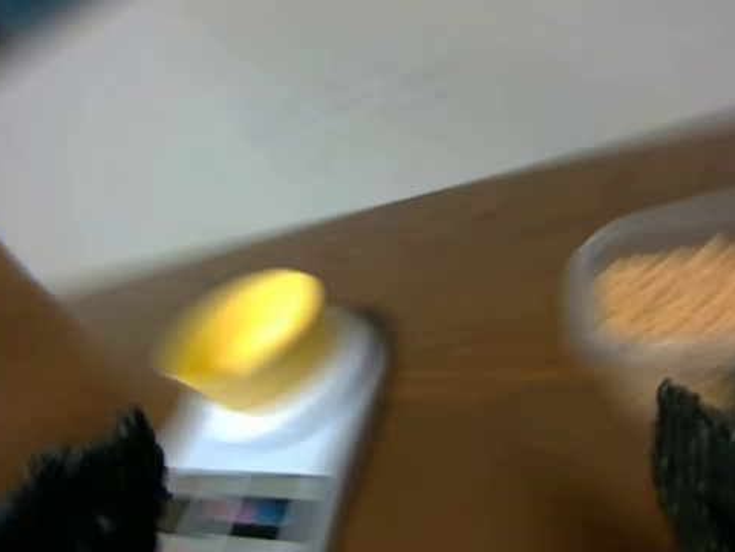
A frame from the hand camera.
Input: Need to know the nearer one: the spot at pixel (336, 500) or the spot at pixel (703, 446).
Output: The spot at pixel (703, 446)
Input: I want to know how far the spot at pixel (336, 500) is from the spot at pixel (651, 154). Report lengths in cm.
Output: About 46.5 cm
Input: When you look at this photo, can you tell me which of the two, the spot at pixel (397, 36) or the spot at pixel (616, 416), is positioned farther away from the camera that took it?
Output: The spot at pixel (397, 36)
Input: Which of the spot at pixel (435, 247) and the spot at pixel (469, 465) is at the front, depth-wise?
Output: The spot at pixel (469, 465)
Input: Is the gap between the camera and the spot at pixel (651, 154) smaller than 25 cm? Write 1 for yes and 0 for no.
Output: 0
